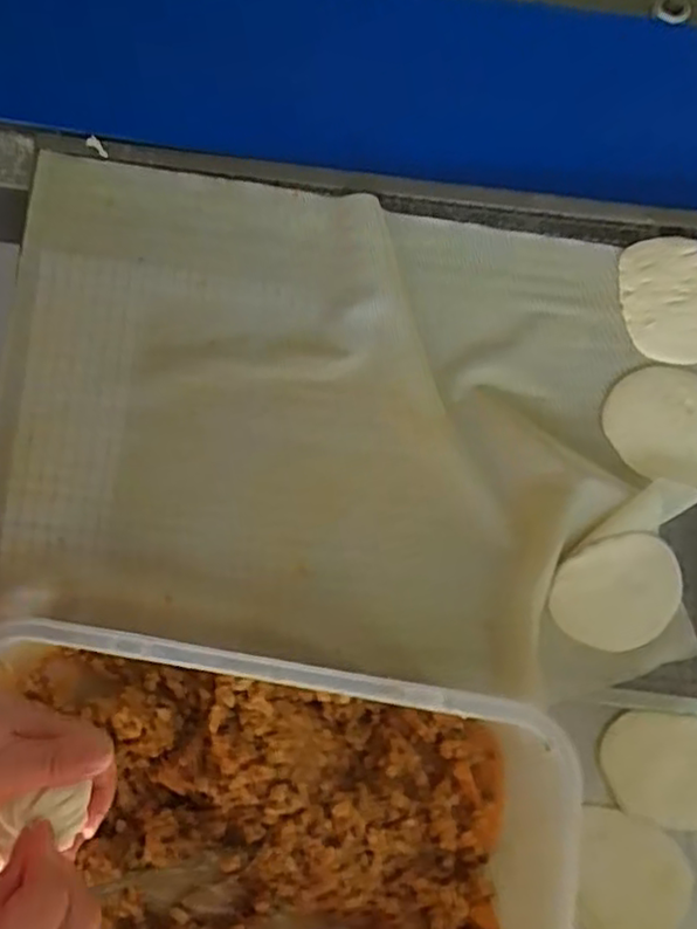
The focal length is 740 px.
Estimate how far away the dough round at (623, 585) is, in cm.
57.4
